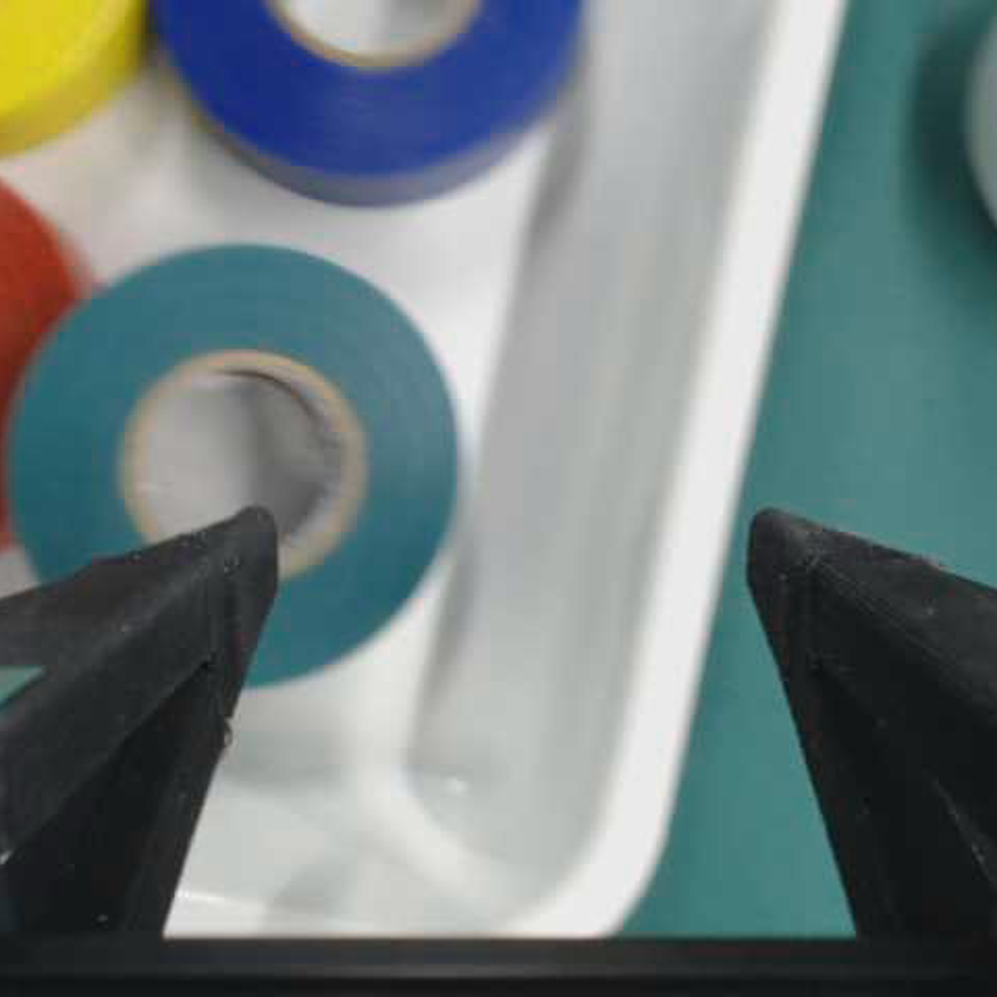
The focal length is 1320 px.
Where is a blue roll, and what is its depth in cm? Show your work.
Pixel: (345, 129)
Opposite edges: (200, 102), (549, 102)
Size in pixels = 549 - 200 = 349 px
Real size ≈ 5.8 cm
Depth = focal length · real size / size in pixels = 1320 · 5.8 / 349 = 21.9 cm
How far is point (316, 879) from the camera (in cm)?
21.1
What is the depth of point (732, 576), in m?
0.233
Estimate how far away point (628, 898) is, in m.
0.191
